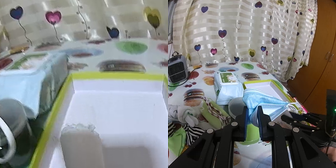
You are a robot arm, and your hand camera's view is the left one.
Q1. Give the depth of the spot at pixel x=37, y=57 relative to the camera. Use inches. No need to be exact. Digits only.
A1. 12

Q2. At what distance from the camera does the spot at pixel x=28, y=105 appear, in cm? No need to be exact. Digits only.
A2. 23

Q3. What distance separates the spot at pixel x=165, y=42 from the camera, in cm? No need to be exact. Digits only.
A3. 50

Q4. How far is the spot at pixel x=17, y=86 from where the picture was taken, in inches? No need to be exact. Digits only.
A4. 10

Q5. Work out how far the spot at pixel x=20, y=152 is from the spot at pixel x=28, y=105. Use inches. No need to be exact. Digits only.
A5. 3

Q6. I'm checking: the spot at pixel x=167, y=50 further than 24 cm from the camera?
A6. Yes

